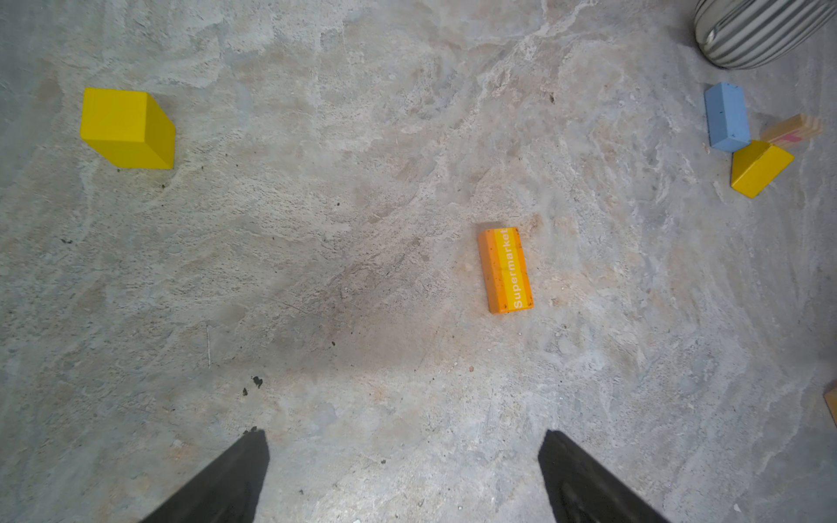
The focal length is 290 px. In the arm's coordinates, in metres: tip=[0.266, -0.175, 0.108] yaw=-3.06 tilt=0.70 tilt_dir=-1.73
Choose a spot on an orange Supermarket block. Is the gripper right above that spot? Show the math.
Orange Supermarket block: pixel (505, 270)
Where the gripper would land: (369, 396)
Offset right in the picture ≈ 0.094 m
Offset up in the picture ≈ 0.080 m
Picture right, in the arm's axes = (cos(yaw), sin(yaw)) = (cos(-3.06), sin(-3.06)) = (-0.997, -0.082)
Picture up, in the arm's axes = (-sin(yaw), cos(yaw)) = (0.082, -0.997)
Move = offset right × picture right + offset up × picture up = 0.094 × (-0.997, -0.082) + 0.080 × (0.082, -0.997) = (-0.087, -0.087) m
New position = tip + move = (0.266, -0.175) + (-0.087, -0.087) = (0.179, -0.262) m
Length of the move = √((-0.087)² + (-0.087)²) = 0.123 m
Lined up (within 0.02 m)? 0.123 ≥ 0.02, so no
